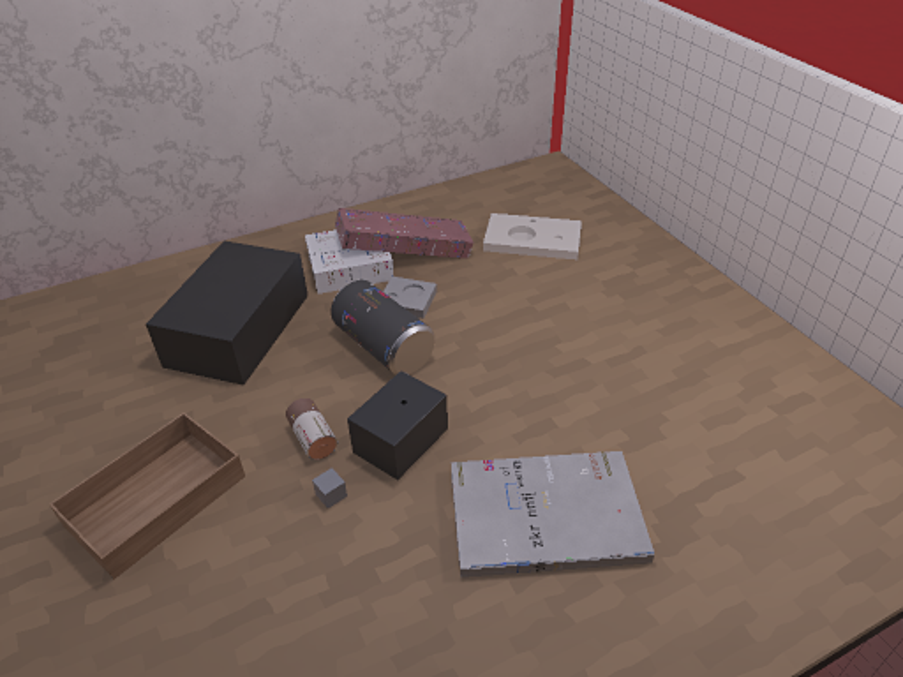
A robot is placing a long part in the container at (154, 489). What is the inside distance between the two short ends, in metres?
approx. 0.143 m

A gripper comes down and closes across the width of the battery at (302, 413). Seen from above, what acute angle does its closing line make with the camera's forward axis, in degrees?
approx. 60 deg

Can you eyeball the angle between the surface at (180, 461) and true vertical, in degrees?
approx. 90 deg

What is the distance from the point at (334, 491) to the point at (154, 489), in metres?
approx. 0.184 m

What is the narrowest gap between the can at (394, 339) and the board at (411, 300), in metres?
approx. 0.009 m

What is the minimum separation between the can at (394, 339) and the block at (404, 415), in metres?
approx. 0.031 m

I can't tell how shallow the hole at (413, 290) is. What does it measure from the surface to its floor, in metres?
approx. 0.005 m

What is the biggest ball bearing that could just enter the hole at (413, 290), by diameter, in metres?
approx. 0.027 m

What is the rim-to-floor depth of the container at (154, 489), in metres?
approx. 0.031 m

